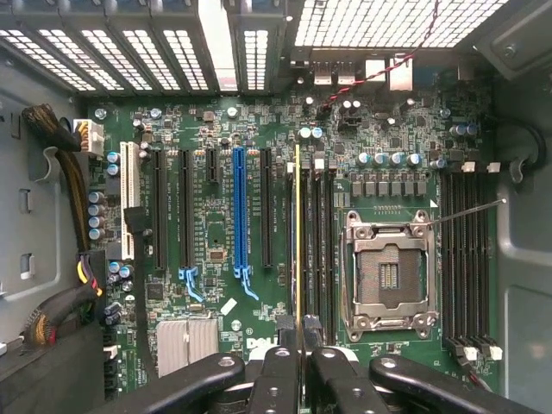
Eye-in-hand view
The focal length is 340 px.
depth of pixel (215,125) -> 0.265 m or so.
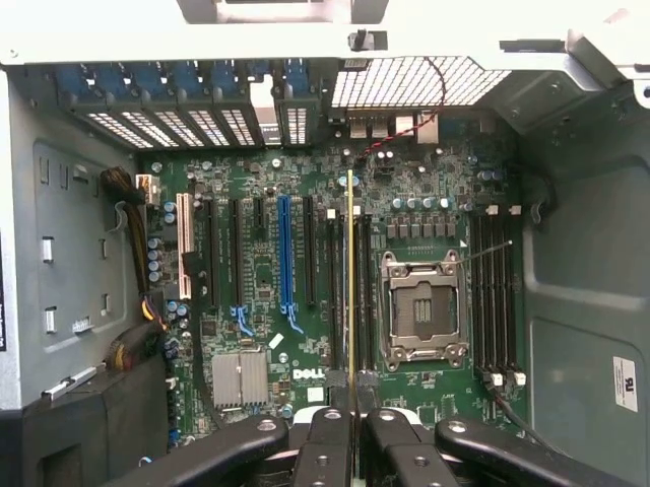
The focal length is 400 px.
depth of pixel (56,467) -> 0.202 m or so.
